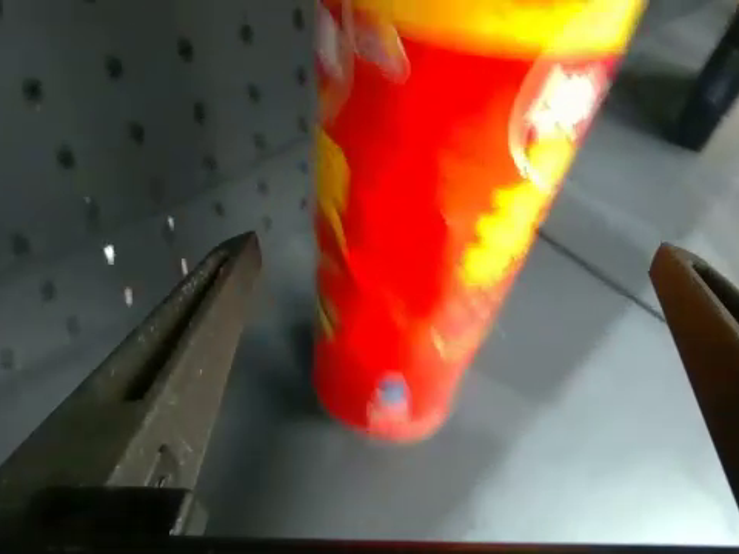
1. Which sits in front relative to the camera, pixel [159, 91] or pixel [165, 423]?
pixel [165, 423]
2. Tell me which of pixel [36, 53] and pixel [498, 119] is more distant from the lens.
pixel [36, 53]
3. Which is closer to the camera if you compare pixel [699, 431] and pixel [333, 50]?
pixel [333, 50]
